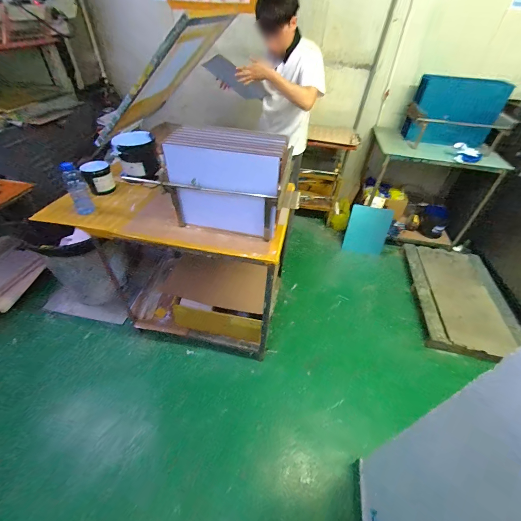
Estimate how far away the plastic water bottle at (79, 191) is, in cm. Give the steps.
Edges: (65, 162), (88, 214)
Real size ≈ 24.0 cm
Apparent size = √((88 − 65)² + (214 − 162)²) = 57 px
Focal length ≈ 270 px
Distance from the camera = focal length × real size / apparent size = 270 × 24.0 / 57 = 113.7 cm
